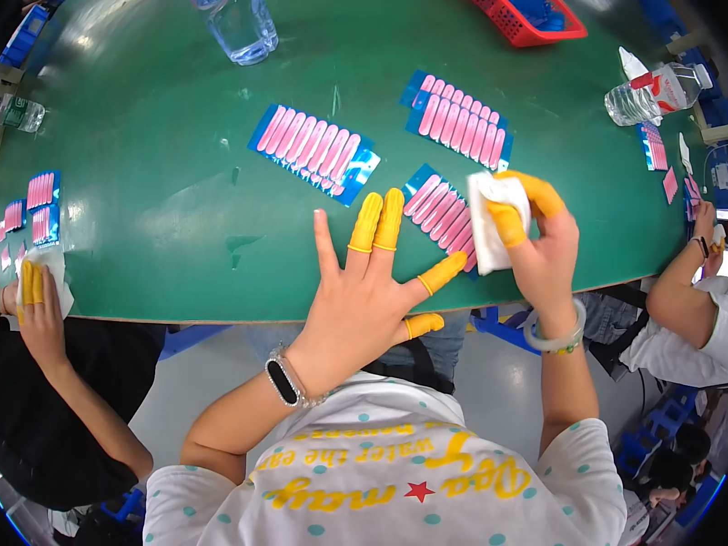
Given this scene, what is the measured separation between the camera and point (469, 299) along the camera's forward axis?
0.901ft

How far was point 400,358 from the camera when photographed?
1.423ft

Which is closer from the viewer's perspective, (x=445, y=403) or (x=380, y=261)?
(x=380, y=261)

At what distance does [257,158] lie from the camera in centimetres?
24.7

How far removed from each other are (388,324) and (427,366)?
242 millimetres

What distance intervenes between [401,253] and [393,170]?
82 mm

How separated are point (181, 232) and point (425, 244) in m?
0.256

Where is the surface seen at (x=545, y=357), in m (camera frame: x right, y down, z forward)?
(0.216, 0.100, 0.269)

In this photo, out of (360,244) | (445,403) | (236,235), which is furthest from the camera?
(445,403)

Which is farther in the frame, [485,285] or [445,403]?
[445,403]

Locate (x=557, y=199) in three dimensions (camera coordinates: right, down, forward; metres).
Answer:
(0.146, -0.054, 0.168)

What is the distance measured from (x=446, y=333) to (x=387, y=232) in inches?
11.84

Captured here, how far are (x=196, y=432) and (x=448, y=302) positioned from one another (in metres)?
0.324

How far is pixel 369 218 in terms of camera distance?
220 mm

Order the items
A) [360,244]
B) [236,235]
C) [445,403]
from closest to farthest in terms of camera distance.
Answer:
[360,244] → [236,235] → [445,403]

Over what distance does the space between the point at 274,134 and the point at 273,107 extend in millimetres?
37

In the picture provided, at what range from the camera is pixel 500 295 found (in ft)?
0.905

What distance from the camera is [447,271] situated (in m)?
0.237

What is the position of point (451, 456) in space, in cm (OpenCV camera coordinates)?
(7.6, 15.8, 19.4)

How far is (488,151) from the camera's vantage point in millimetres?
255

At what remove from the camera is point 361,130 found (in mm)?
249

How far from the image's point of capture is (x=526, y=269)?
0.194 meters
